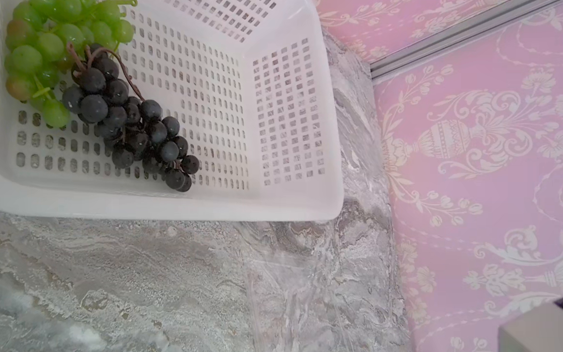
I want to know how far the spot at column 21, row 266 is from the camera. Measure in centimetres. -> roughly 20.6 cm
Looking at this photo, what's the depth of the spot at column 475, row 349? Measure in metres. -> roughly 0.711 m
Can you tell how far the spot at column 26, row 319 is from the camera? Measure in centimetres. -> roughly 20.2 cm
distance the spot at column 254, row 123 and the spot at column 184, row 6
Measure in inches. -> roughly 6.1 in
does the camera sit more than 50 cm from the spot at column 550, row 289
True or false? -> true
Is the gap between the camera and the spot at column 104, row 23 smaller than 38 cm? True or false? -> true
